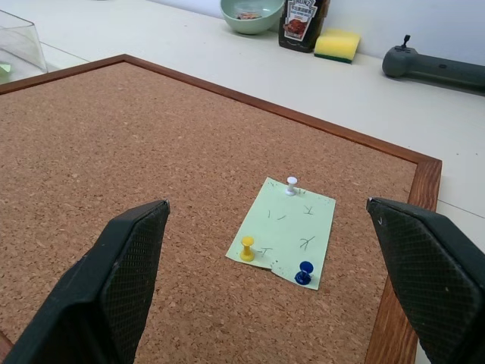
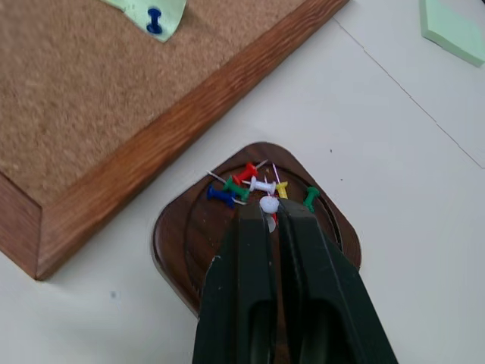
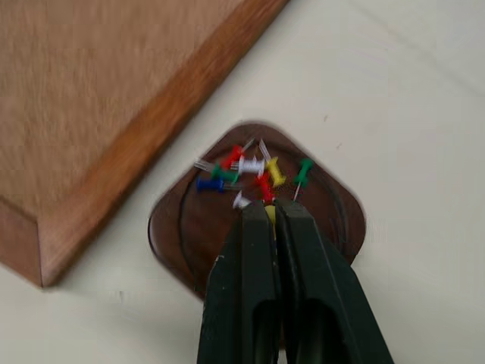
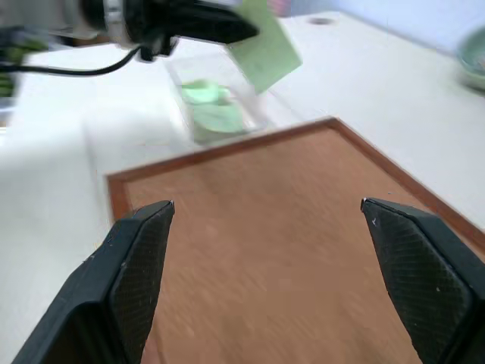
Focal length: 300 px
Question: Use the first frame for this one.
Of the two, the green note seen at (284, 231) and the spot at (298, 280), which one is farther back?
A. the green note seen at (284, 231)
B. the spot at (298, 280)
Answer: A.

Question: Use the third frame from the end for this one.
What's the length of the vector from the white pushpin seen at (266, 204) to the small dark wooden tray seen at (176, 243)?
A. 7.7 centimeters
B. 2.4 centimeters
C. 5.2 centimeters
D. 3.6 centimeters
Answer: C.

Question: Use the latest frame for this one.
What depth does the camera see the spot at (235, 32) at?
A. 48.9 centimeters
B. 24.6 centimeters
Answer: B.

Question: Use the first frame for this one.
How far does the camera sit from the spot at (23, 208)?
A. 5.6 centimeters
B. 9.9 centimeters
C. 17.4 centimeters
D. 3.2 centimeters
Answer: C.

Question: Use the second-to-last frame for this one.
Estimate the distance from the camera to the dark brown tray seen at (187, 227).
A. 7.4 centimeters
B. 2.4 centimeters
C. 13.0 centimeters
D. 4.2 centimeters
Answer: C.

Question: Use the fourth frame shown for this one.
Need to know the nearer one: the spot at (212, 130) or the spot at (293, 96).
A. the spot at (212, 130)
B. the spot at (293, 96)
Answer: A.

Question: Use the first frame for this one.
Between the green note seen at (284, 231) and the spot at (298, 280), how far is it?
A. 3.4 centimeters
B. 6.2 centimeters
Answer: A.

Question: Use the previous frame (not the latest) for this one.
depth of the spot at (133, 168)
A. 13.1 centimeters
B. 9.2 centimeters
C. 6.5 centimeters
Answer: A.

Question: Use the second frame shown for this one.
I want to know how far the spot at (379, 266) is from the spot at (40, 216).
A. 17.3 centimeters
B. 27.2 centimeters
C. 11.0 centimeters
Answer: A.

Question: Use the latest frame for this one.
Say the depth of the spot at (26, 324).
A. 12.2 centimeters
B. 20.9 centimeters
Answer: B.

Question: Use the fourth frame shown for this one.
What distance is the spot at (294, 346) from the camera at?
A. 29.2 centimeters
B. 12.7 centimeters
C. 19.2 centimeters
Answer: C.

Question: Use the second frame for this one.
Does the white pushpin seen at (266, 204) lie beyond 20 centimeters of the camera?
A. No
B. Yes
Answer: A.

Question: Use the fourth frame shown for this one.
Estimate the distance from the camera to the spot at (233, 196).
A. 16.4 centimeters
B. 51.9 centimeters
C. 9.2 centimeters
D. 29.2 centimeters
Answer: D.

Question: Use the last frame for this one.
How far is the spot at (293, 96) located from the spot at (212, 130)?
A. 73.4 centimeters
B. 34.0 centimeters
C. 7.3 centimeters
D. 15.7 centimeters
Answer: D.

